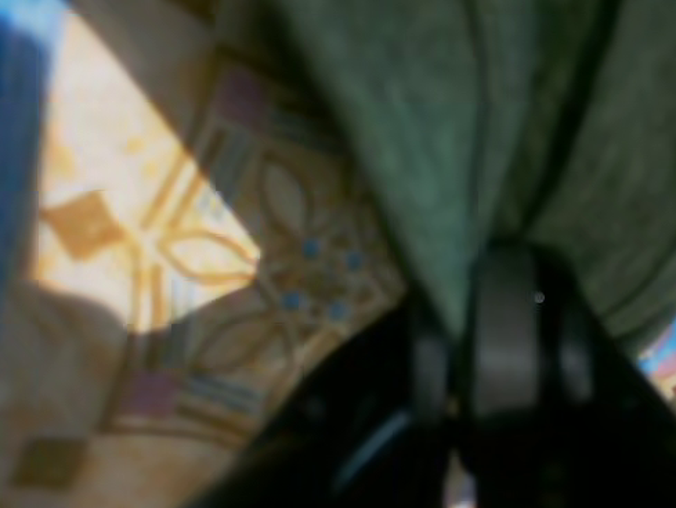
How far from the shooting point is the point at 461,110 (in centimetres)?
10.9

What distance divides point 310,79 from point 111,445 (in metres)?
0.060

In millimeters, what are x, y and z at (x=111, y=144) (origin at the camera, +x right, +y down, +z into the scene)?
(-28, -13, 107)

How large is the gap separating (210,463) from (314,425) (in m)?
0.048

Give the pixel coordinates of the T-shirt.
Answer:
[633, 17]

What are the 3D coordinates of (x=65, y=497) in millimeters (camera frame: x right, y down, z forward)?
(-38, 35, 114)

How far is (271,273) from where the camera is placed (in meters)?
0.122

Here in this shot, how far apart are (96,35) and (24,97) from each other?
11 millimetres

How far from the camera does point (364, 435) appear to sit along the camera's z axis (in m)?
0.083

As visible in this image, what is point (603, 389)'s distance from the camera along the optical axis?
8.2 centimetres

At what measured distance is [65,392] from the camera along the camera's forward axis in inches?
4.37

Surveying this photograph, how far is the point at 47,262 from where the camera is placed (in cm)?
10.6

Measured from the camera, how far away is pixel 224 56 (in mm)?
110

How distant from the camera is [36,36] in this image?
100 millimetres
